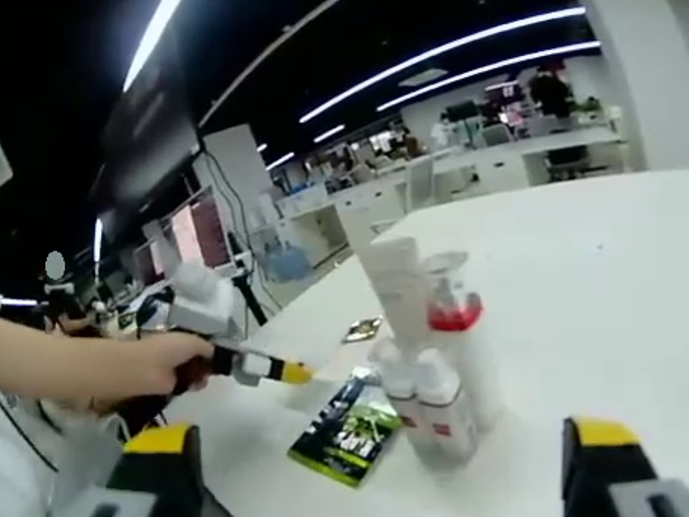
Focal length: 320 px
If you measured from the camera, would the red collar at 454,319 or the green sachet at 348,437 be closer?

red collar

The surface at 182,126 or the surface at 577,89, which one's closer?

surface at 182,126

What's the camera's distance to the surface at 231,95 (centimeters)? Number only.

388.6

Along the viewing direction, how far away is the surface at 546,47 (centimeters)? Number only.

372.1

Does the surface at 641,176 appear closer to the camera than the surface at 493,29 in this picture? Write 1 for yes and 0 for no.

1

